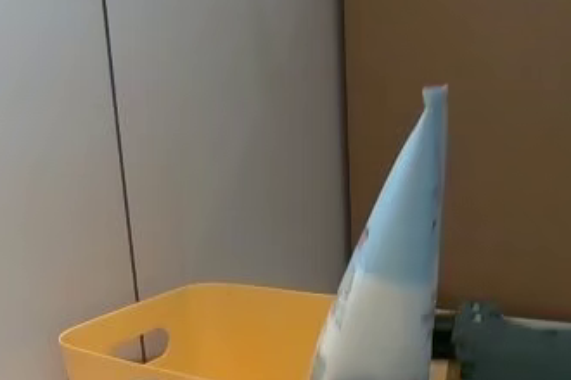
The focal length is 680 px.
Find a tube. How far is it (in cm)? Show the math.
Position in the image: (376, 334)
Opposite edges: (340, 288), (433, 314)
Size in pixels = √((433 - 340)² + (314 - 288)²) = 97 px
Real size ≈ 3.6 cm
Depth = focal length · real size / size in pixels = 680 · 3.6 / 97 = 25.2 cm
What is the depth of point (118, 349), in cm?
63.2
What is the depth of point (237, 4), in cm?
74.3
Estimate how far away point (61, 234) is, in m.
0.556
